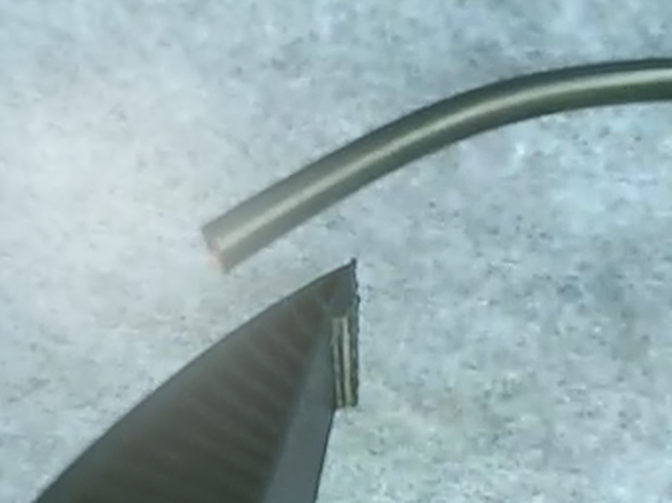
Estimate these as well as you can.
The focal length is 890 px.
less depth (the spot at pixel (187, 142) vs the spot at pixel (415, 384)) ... spot at pixel (187, 142)
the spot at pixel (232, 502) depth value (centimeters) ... 9
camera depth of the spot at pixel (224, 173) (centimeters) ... 12
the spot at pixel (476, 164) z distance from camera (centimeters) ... 11
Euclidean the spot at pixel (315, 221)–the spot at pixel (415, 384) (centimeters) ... 4
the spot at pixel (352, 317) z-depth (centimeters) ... 12
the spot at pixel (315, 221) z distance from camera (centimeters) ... 12
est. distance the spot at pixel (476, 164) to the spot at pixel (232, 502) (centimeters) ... 5
